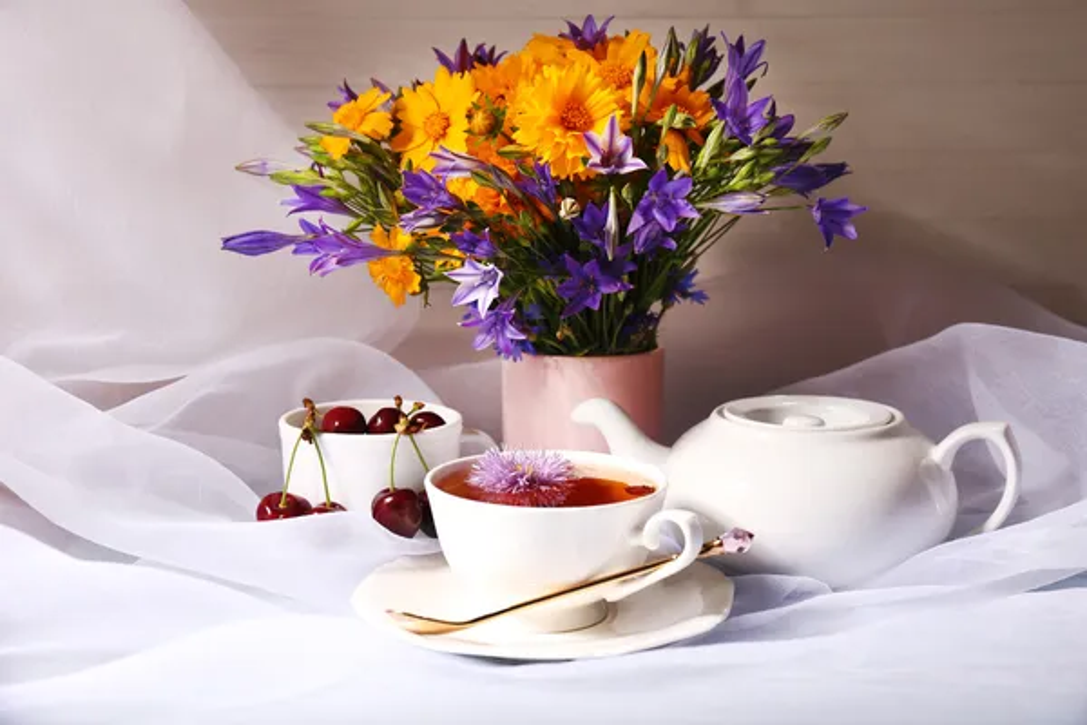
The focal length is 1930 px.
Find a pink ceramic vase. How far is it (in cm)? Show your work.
Pixel: (575, 385)
Edges: (502, 410), (663, 383)
Apparent span = sqrt((663 - 502)^2 + (410 - 383)^2) = 163 px
Real span: about 8.0 cm
Distance = focal length * real span / apparent span = 1930 * 8.0 / 163 = 94.7 cm
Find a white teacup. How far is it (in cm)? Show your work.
Pixel: (560, 542)
Edges: (444, 546), (702, 535)
Apparent span = sqrt((702 - 444)^2 + (546 - 535)^2) = 258 px
Real span: about 10.7 cm
Distance = focal length * real span / apparent span = 1930 * 10.7 / 258 = 80.0 cm
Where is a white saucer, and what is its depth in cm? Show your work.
Pixel: (493, 638)
Edges: (352, 602), (725, 617)
Apparent span = sqrt((725 - 352)^2 + (617 - 602)^2) = 373 px
Real span: about 16.0 cm
Distance = focal length * real span / apparent span = 1930 * 16.0 / 373 = 82.8 cm
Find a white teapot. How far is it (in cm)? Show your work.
Pixel: (816, 479)
Edges: (573, 417), (1011, 504)
Apparent span = sqrt((1011 - 573)^2 + (504 - 417)^2) = 447 px
Real span: about 19.7 cm
Distance = focal length * real span / apparent span = 1930 * 19.7 / 447 = 85.1 cm
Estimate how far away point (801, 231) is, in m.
1.11
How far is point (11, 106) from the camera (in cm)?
101.2
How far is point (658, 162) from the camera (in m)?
0.88
